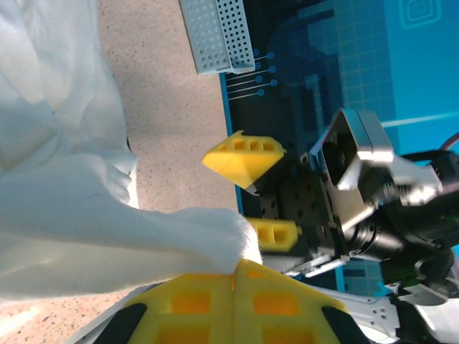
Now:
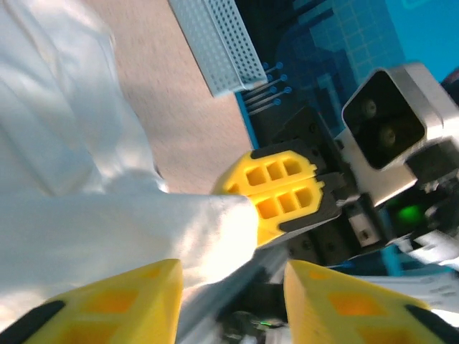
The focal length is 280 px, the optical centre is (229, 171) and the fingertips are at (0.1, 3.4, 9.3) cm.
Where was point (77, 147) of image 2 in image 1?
[38, 103]
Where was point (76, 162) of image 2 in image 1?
[35, 121]
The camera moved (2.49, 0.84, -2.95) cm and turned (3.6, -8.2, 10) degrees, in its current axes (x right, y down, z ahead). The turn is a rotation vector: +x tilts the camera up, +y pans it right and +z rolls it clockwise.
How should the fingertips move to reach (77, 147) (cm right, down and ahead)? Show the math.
Same point in image 1: (38, 103)
Lens distortion: small
Without the rotation = (38, 103) rotated by (-3.6, 8.2, -10) degrees = (87, 154)
Disparity in x = 87 - 77 = 10 px
Pixels from centre = 87 - 229 = -142 px
Depth = (focal length × move right - pixels from centre × move ahead) / disparity = (280 × 2.49 - (-142) × (-2.95)) / 10 = (697.2 - 418.9) / 10 = 278.3 / 10 = 27.8 cm
Right of the camera ≈ -15.3 cm
Down from the camera ≈ -2.4 cm
From the fingertips = (right, down, depth) - fingertips = (-15.3, -2.4, 27.8) - (0.1, 3.4, 9.3) = (-15.4, -5.8, 18.5) cm
Would the fingertips close on that exact spot? no
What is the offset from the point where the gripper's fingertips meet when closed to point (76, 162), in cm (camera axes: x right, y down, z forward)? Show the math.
Same point in image 1: (35, 121)
Lens distortion: small
Without the rotation = (35, 121) rotated by (-3.6, 8.2, -10) degrees = (86, 170)
Disparity in x = 86 - 76 = 10 px
Pixels from centre = 86 - 229 = -143 px
Depth = (focal length × move right - pixels from centre × move ahead) / disparity = (280 × 2.49 - (-143) × (-2.95)) / 10 = (697.2 - 421.85) / 10 = 275.35 / 10 = 27.5 cm
Right of the camera ≈ -15.2 cm
Down from the camera ≈ -0.9 cm
From the fingertips = (right, down, depth) - fingertips = (-15.2, -0.9, 27.5) - (0.1, 3.4, 9.3) = (-15.3, -4.3, 18.2) cm
Would the fingertips close on that exact spot? no
